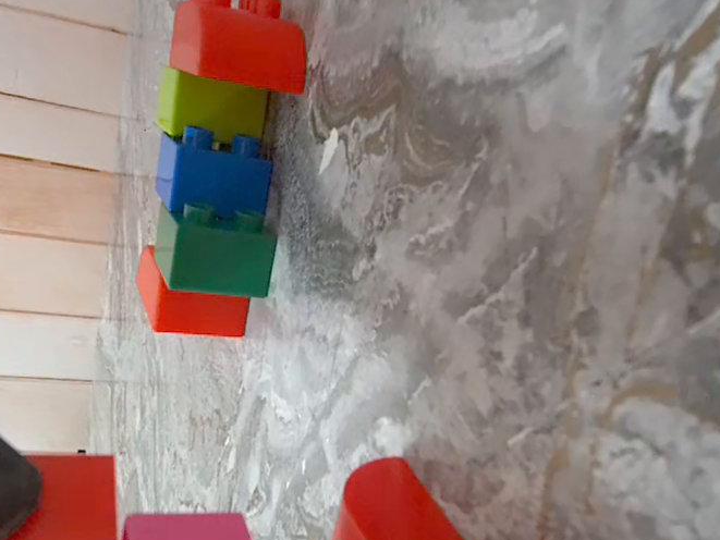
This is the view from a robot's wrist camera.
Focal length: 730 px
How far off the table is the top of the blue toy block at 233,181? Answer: about 0.031 m
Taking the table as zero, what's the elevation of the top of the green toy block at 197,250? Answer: about 0.031 m
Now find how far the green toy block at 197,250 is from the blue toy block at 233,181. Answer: about 0.026 m
